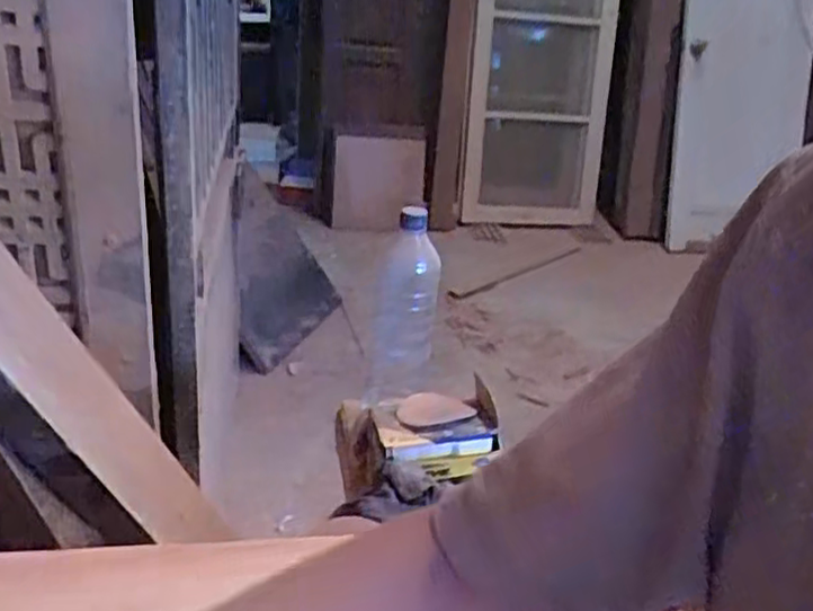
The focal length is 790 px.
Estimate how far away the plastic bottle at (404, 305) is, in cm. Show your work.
Endpoints: (418, 206), (395, 396)
True span ≈ 23.0 cm
Apparent span = √((418 − 395)² + (396 − 206)²) = 191 px
Depth = focal length × true span ÷ apparent span = 790 × 23.0 ÷ 191 = 95.1 cm
